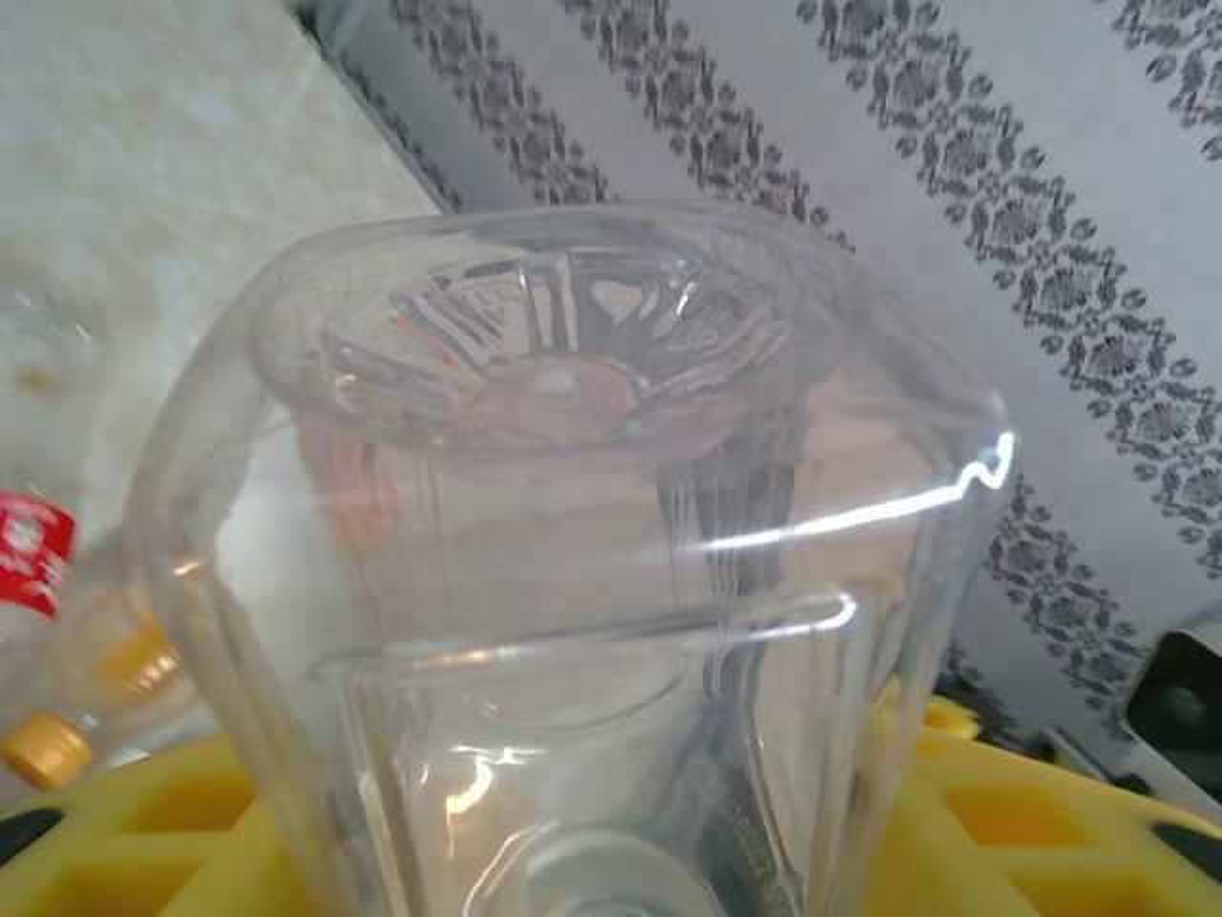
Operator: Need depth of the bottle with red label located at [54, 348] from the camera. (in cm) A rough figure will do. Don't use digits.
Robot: forty centimetres
